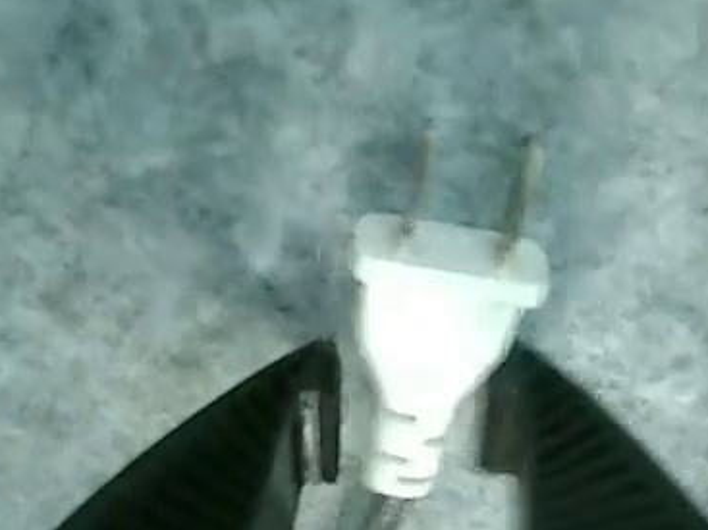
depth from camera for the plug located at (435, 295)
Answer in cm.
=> Estimated at 9.6 centimeters.
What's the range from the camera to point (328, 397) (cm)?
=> Maybe 11.2 centimeters.
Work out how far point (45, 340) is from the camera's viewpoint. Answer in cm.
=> 12.6 centimeters or so.
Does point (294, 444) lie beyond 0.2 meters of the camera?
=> No.
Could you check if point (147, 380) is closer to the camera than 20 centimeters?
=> Yes.
